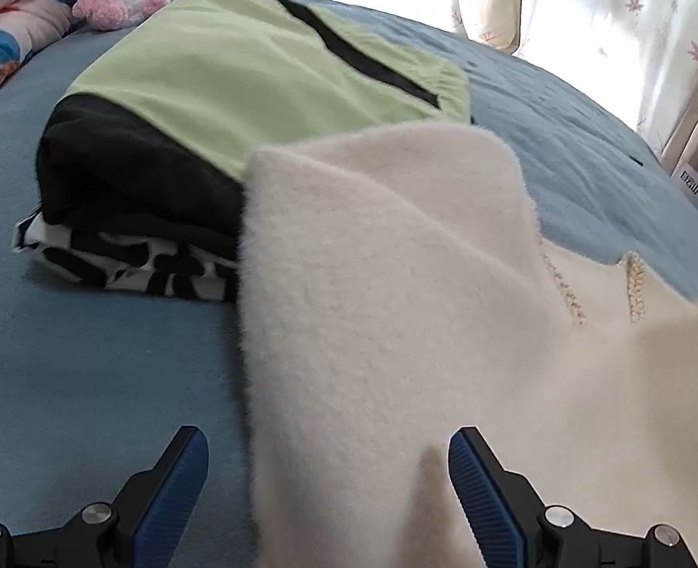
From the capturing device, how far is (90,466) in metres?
0.14

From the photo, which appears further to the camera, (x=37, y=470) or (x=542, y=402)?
(x=542, y=402)

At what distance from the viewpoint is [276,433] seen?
0.416 ft

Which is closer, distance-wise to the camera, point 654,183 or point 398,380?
point 398,380

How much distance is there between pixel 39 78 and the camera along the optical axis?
34.8 centimetres

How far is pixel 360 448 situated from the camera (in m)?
0.12

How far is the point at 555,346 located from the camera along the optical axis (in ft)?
0.74

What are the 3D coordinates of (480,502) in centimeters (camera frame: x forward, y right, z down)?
(8.7, 3.4, 5.3)

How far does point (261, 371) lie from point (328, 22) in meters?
0.35

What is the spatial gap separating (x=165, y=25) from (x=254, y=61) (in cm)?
8.5

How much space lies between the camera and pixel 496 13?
2.866 feet

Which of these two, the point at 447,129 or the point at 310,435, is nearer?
the point at 310,435

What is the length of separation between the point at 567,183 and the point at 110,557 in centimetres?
56.6

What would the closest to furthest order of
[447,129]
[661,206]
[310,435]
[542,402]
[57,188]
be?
[310,435] < [57,188] < [542,402] < [447,129] < [661,206]

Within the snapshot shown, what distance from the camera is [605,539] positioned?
63mm

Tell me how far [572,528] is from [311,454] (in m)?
0.08

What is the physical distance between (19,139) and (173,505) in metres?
0.38

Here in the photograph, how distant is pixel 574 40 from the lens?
92.2cm

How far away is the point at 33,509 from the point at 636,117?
1.54 metres

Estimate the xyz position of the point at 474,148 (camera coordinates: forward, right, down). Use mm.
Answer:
(227, 75, -82)

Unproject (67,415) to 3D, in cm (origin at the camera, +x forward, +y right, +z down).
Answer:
(15.1, -13.3, 5.9)

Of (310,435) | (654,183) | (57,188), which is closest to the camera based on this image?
(310,435)

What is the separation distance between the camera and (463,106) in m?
0.29
